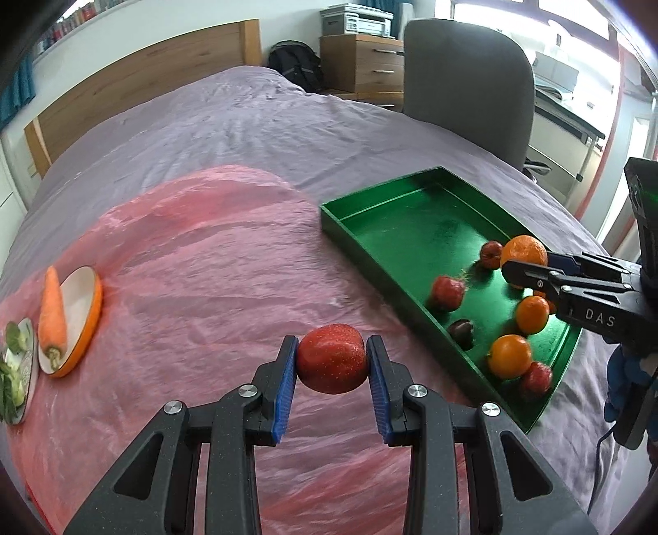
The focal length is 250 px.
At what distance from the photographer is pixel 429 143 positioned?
17.81 inches

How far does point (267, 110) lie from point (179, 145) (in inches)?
12.39

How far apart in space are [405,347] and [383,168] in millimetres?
302

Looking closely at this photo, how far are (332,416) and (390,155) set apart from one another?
419mm

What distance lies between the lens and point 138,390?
15.7 centimetres

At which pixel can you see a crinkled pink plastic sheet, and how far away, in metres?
[205, 268], 0.239 metres

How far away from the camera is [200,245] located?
261mm

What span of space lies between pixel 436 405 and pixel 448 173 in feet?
1.179

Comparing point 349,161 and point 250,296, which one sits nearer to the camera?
point 250,296

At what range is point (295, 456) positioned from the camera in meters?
0.138

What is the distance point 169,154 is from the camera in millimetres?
487

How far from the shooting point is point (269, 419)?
0.225 ft

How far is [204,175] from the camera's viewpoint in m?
0.296

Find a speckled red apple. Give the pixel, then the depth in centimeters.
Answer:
(332,358), 9.9 centimeters

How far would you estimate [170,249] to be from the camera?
262mm

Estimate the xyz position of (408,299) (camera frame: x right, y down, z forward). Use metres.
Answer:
(0.064, 0.018, 0.200)

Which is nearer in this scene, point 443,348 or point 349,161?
point 443,348

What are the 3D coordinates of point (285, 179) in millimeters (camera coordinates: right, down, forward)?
(-68, -149, 361)

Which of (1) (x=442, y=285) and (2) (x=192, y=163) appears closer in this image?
(1) (x=442, y=285)

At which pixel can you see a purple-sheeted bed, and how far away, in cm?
(287, 123), 55.6 cm
